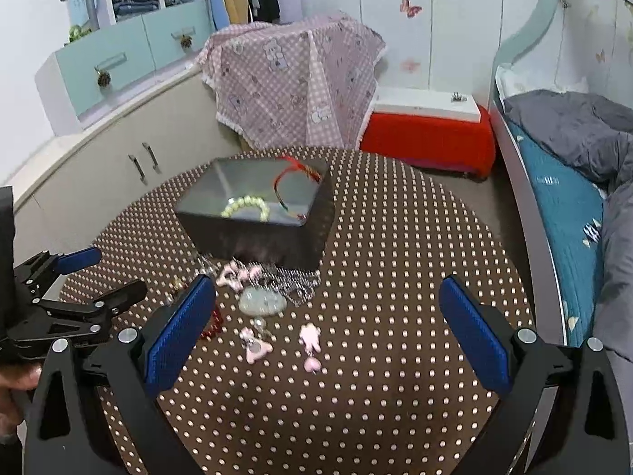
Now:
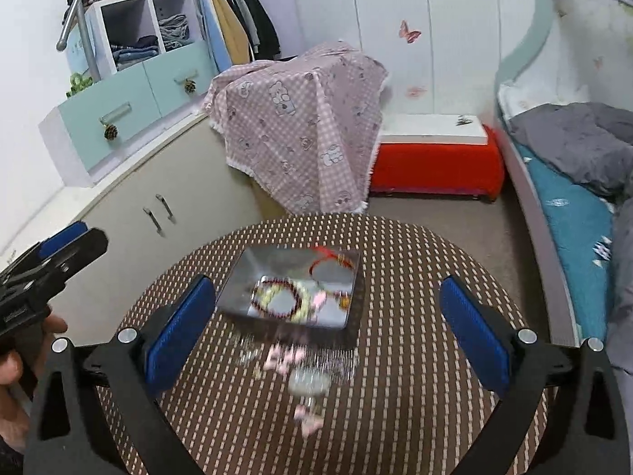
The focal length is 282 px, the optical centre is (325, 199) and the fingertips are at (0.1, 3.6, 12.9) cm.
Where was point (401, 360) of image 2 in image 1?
[367, 288]
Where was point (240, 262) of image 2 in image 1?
[208, 173]
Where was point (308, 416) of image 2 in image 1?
[255, 339]
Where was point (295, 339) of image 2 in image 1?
[253, 255]
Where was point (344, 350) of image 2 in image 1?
[304, 271]
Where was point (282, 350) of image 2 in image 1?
[238, 267]
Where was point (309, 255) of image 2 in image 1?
[277, 165]
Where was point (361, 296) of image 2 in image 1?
[329, 218]
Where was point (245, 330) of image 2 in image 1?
[204, 250]
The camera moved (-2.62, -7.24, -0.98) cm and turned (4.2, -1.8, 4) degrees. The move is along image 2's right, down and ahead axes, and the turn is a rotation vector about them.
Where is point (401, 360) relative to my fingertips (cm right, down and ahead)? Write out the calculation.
Same point in image 1: (367, 288)
Lens distortion: too large to triangulate
Depth: about 24.8 cm
Right of the camera: about 7.8 cm
Down from the camera: about 16.6 cm
Offset = (right, down, depth) - fingertips = (7.8, 16.6, 24.8) - (0.1, 3.6, 12.9) = (7.7, 13.0, 11.9) cm
Between the fingers? no
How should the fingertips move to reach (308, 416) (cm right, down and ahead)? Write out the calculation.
Same point in image 1: (255, 339)
Lens distortion: too large to triangulate
Depth: about 21.1 cm
Right of the camera: about -1.7 cm
Down from the camera: about 21.0 cm
Offset = (right, down, depth) - fingertips = (-1.7, 21.0, 21.1) - (0.1, 3.6, 12.9) = (-1.8, 17.4, 8.2) cm
Between the fingers? no
